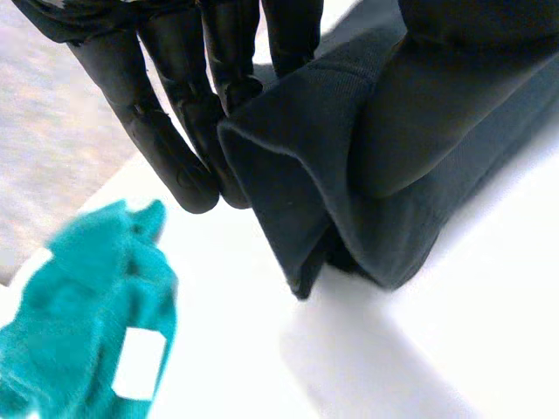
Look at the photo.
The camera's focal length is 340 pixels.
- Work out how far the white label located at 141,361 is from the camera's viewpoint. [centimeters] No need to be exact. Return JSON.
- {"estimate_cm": 27}
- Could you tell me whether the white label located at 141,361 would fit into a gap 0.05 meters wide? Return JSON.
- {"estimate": true}
